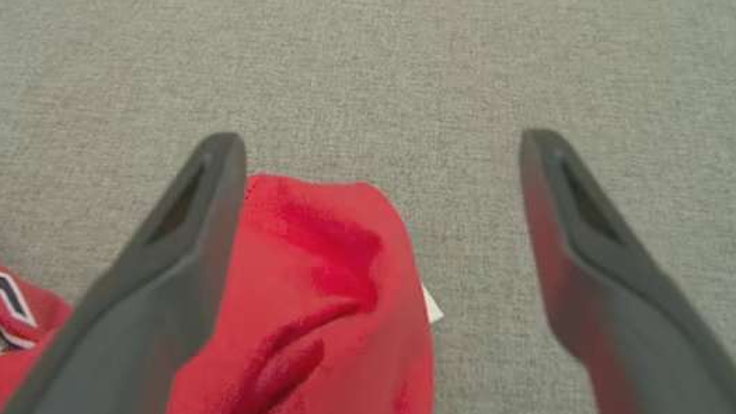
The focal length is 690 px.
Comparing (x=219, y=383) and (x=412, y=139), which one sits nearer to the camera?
(x=219, y=383)

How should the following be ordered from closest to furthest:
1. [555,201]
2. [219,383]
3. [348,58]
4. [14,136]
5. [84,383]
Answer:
[84,383]
[555,201]
[219,383]
[14,136]
[348,58]

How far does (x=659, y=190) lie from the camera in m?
0.257

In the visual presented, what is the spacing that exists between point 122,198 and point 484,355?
0.135m

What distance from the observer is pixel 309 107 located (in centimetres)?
27.6

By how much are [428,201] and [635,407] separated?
18.0 centimetres

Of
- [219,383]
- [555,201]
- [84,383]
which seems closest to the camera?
[84,383]

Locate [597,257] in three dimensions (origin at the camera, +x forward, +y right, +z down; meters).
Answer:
(0.085, 0.027, 0.006)

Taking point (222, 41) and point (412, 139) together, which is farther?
point (222, 41)

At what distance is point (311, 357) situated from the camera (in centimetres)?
15.5

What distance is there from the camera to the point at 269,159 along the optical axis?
26.1 centimetres

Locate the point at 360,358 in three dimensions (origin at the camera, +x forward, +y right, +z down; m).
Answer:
(0.156, -0.001, 0.032)

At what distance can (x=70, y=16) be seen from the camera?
309 mm

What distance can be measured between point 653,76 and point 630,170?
0.185 feet

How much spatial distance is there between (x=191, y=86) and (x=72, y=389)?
0.227 m

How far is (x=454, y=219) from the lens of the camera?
0.247m

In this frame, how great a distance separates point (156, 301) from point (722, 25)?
315mm

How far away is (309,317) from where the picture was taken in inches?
6.27

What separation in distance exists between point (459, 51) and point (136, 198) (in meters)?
0.147

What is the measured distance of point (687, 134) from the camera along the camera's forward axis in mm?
273

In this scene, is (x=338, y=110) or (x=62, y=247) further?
(x=338, y=110)

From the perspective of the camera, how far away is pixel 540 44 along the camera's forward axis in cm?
30.1

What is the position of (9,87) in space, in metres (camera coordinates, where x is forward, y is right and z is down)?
(0.281, -0.149, -0.049)
